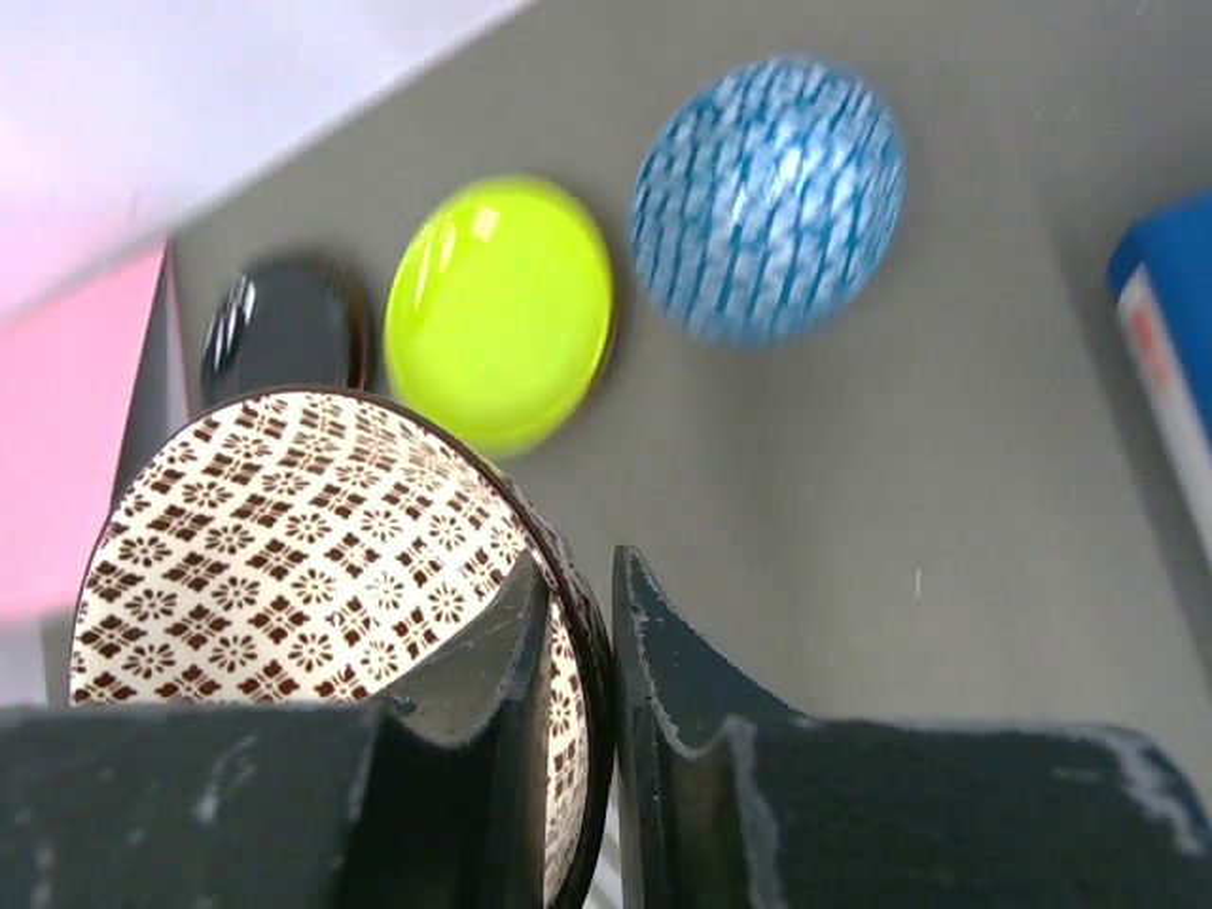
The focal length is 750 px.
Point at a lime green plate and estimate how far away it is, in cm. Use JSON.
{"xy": [499, 303], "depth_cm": 42.9}
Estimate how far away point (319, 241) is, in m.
0.513
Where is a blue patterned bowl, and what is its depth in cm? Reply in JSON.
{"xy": [767, 199], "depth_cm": 30.1}
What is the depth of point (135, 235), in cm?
59.9
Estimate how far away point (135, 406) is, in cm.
56.3
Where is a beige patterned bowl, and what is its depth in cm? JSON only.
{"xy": [309, 538], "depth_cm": 16.7}
